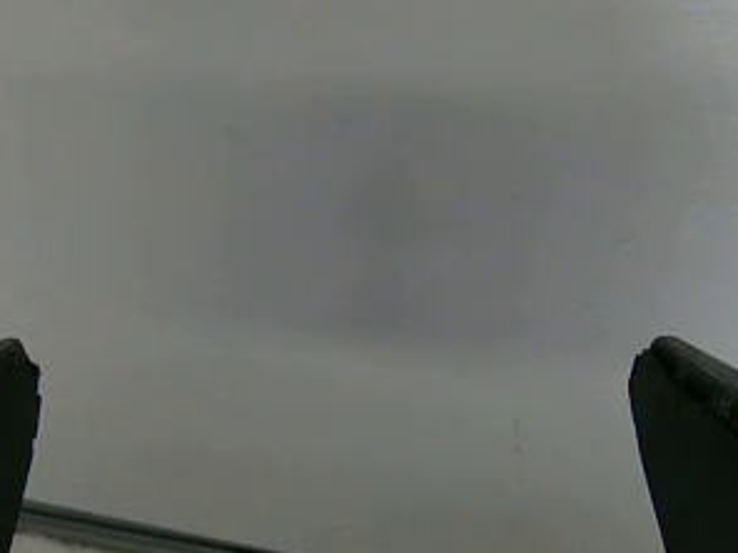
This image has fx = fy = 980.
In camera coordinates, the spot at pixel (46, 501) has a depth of forty-two centimetres.
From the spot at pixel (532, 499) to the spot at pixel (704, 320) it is nine centimetres.
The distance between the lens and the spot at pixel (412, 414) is thirty-seven centimetres.
